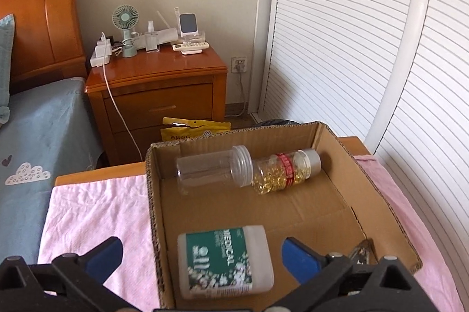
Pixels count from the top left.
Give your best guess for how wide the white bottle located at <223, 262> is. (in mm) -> roughly 83 mm
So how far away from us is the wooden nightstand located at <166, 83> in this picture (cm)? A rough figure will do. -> 79 cm, roughly.
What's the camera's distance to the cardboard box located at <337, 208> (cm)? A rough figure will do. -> It's roughly 31 cm from the lens.
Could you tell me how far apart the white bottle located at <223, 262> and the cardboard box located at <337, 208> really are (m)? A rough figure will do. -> approx 0.19 m
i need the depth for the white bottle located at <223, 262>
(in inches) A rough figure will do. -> Estimated at 9 in.
